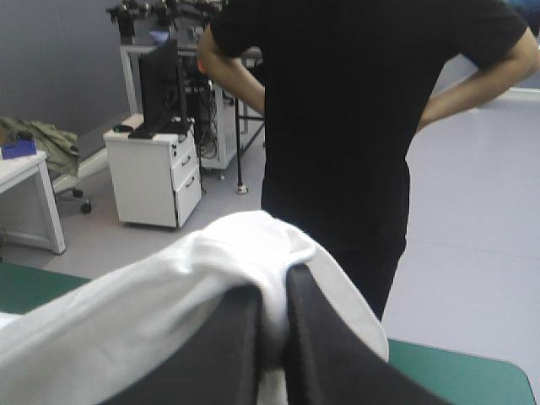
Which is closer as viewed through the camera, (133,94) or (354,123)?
(354,123)

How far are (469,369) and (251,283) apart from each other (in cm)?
84.4

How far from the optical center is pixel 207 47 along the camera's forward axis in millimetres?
968

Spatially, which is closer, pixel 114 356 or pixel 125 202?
pixel 114 356

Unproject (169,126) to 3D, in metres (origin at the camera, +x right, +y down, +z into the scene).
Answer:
(-0.679, -0.387, 2.842)

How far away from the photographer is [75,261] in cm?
248.6

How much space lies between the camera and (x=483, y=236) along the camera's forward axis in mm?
2639

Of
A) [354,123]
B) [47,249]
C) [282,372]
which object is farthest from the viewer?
[47,249]

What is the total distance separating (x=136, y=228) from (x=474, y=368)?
7.929 ft

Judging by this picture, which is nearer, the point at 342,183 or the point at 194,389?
the point at 194,389

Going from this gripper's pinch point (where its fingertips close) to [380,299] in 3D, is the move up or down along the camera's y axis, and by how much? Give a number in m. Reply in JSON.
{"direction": "down", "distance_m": 0.270}

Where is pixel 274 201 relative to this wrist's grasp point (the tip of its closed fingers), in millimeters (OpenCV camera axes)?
(13, 13, 894)

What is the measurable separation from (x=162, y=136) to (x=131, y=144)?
0.20m

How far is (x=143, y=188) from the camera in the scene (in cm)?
274.1

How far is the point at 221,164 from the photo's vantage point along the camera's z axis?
11.407 ft

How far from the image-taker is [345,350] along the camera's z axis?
0.249 ft

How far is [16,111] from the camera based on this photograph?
10.403ft

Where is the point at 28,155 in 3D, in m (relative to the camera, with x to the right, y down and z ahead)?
(-1.437, -0.163, 2.513)

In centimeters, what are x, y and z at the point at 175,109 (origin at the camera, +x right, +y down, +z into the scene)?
(-65.9, -52.3, 296.0)

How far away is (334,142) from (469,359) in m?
0.49

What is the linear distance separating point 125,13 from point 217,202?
185.3 centimetres

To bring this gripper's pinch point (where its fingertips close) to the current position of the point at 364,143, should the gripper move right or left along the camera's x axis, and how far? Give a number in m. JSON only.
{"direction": "right", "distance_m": 0.192}

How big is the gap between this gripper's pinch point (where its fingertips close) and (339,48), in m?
0.70

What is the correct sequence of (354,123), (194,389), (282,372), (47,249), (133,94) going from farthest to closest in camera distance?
(133,94) > (47,249) > (354,123) > (282,372) > (194,389)

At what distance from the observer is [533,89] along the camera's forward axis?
16.125 ft

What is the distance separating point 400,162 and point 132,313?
855mm

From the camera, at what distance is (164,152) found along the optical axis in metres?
2.59
